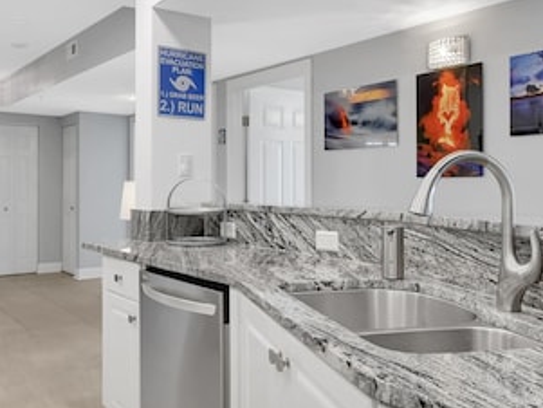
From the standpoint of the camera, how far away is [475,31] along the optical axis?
4267 mm

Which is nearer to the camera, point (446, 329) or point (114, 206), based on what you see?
point (446, 329)

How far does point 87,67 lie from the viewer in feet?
17.6

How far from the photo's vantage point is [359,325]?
73.6 inches

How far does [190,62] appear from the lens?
11.8ft

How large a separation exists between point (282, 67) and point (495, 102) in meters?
2.20

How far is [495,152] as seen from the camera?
4.11m

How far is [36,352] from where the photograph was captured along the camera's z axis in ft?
13.6

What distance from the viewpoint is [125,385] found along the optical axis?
8.62ft

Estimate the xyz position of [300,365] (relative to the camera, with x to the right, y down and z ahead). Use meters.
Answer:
(0.06, 0.35, 1.32)

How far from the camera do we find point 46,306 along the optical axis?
5923 millimetres

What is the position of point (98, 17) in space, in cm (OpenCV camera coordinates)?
(-135, -143, 488)

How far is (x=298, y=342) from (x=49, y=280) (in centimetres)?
703

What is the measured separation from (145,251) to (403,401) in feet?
6.41

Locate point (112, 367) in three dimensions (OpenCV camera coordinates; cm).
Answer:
(-73, 75, 276)

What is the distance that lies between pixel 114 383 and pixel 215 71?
13.0 ft

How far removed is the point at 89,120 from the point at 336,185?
417 centimetres

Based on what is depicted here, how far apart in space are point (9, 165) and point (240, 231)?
20.2ft

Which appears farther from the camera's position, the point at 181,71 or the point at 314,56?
the point at 314,56

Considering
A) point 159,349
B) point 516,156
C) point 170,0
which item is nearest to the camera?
point 159,349

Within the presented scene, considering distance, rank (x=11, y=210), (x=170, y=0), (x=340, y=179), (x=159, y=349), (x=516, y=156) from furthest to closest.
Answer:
(x=11, y=210) → (x=340, y=179) → (x=516, y=156) → (x=170, y=0) → (x=159, y=349)

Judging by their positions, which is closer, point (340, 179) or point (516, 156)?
point (516, 156)

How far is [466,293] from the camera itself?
5.58ft
